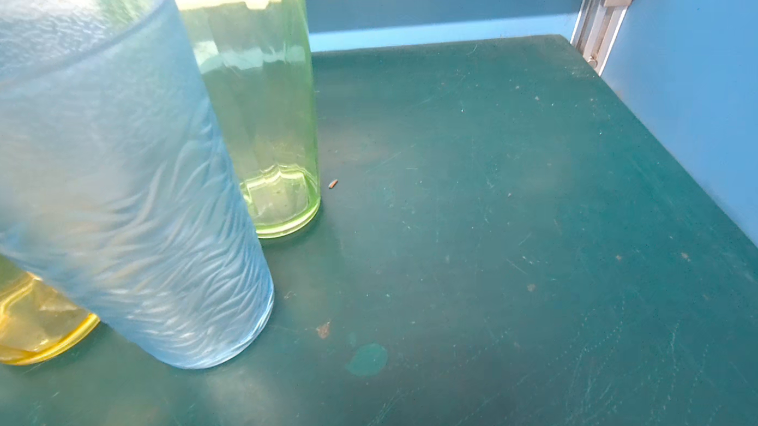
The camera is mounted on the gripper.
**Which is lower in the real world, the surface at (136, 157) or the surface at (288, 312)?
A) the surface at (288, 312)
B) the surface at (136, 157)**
A

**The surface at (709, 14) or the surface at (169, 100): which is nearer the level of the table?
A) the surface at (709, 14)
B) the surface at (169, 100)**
A

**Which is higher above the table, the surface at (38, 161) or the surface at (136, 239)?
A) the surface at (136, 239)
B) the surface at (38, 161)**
B

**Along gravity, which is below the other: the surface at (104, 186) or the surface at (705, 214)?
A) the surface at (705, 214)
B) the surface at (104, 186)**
A

